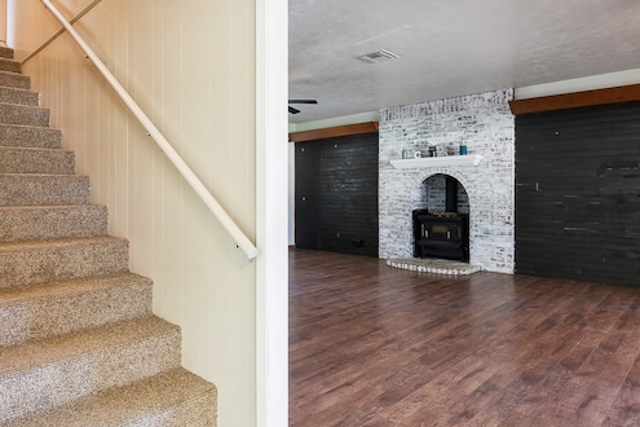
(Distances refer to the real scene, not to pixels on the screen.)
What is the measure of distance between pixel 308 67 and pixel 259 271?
180 inches

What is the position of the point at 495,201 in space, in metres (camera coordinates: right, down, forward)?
(2.81, -0.21, 7.16)

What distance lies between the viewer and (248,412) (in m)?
1.71

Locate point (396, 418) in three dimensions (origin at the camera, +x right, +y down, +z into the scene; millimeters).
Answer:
(411, 1118, 2440)

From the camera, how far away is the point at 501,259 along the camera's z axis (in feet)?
23.4

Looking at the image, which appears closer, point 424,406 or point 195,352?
point 195,352

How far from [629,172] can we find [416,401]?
5169 mm

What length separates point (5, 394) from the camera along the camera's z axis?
1.48 metres

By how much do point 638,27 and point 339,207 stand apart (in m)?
5.83

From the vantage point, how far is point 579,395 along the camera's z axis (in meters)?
2.83

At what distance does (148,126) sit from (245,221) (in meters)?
0.75

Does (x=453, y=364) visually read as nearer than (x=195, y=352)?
No

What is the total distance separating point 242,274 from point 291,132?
28.6 ft

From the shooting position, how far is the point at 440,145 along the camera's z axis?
7699 mm

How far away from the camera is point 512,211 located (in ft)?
23.0

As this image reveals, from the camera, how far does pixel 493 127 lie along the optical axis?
7.14 meters

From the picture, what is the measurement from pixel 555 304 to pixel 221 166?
4682mm

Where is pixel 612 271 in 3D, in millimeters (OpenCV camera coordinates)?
(3978, 777, 6234)

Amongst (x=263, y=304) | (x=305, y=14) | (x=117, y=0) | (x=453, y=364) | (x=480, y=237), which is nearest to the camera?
(x=263, y=304)

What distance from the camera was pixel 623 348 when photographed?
12.2 feet

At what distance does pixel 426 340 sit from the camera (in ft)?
12.3

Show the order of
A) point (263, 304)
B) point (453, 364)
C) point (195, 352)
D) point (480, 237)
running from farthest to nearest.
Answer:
point (480, 237)
point (453, 364)
point (195, 352)
point (263, 304)

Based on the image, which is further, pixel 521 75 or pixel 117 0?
pixel 521 75
